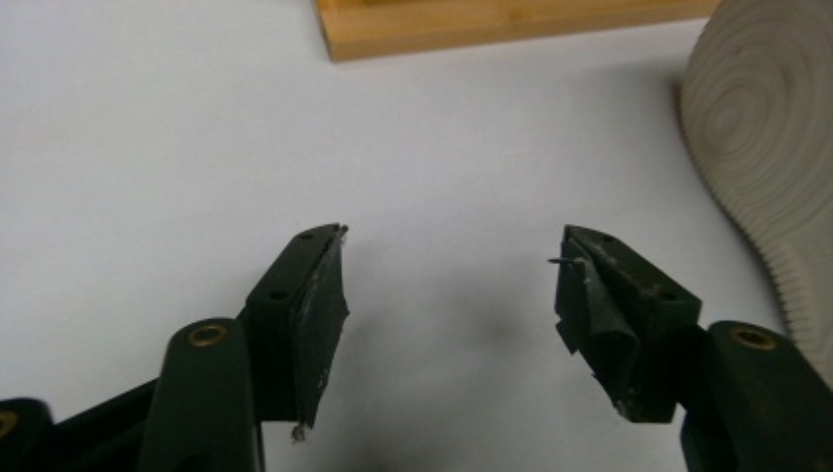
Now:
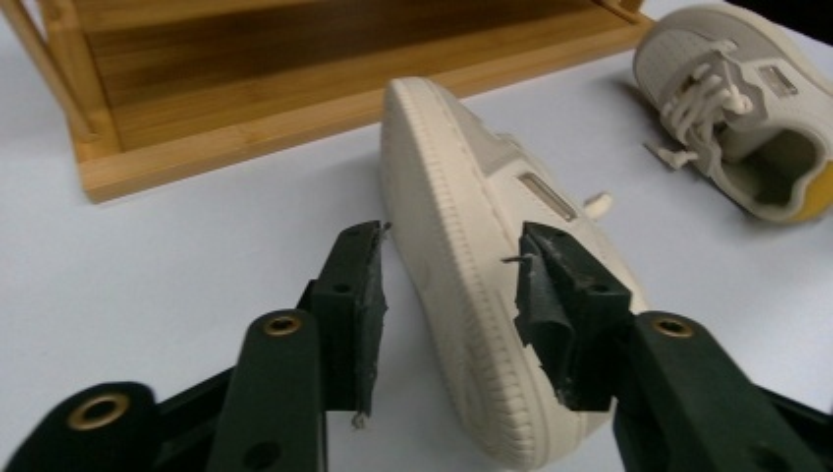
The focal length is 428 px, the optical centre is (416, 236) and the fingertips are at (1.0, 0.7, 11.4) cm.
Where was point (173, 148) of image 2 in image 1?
[422, 12]
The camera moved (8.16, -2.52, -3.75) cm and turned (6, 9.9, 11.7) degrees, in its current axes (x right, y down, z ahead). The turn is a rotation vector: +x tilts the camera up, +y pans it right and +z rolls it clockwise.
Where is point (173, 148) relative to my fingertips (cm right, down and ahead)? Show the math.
Match in image 1: (422, 12)
Lens distortion: small
With the camera's turn undone = (422, 12) rotated by (-6, -9.9, -11.7) degrees = (309, 73)
Disparity in x = 309 - 173 = 136 px
Pixels from centre = 309 - 416 = -107 px
Depth = (focal length * move right - pixels from centre * move ahead) / disparity = (428 * 8.16 - (-107) * (-3.75)) / 136 = (3492.48 - 401.25) / 136 = 3091.23 / 136 = 22.7 cm
Right of the camera = (x - centre x) * depth / focal length = (173 - 416) * 22.7 / 428 = -12.9 cm
Down from the camera = (y - centre y) * depth / focal length = (148 - 236) * 22.7 / 428 = -4.7 cm
Offset = (right, down, depth) - fingertips = (-12.9, -4.7, 22.7) - (1.0, 0.7, 11.4) = (-13.9, -5.4, 11.3) cm
Between the fingers? no
